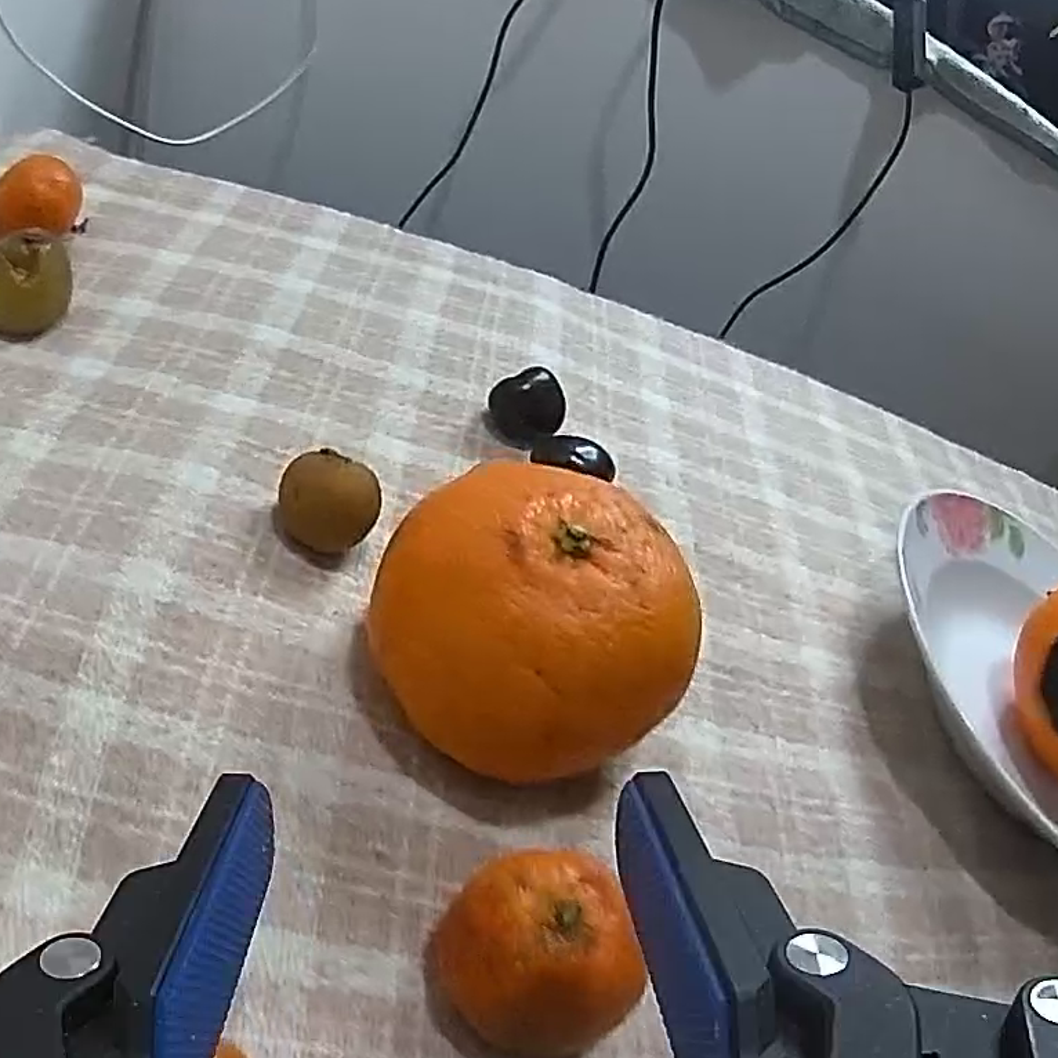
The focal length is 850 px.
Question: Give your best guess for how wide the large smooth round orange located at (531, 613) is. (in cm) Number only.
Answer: 6.8

